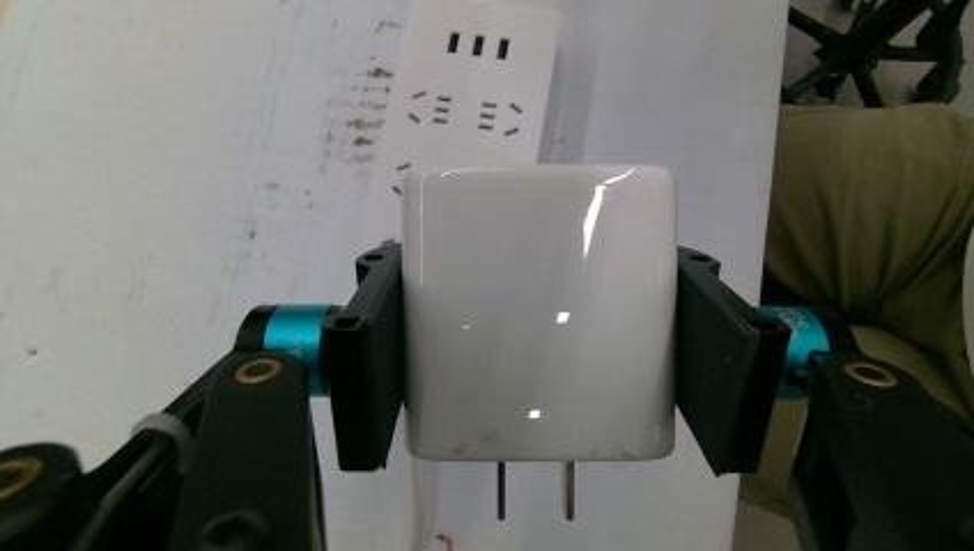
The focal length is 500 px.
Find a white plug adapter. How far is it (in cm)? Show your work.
Location: (538, 244)
Edges: (539, 166), (539, 458)
Apparent size = 458 − 166 = 292 px
Physical size ≈ 5.3 cm
Depth = focal length × physical size ÷ apparent size = 500 × 5.3 ÷ 292 = 9.1 cm
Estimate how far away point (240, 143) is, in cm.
30.8
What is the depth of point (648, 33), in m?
0.303
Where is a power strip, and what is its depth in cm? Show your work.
Location: (467, 97)
Edges: (387, 115), (539, 141)
Apparent size = √((539 − 387)² + (141 − 115)²) = 154 px
Physical size ≈ 8.4 cm
Depth = focal length × physical size ÷ apparent size = 500 × 8.4 ÷ 154 = 27.3 cm
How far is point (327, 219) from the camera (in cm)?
29.5
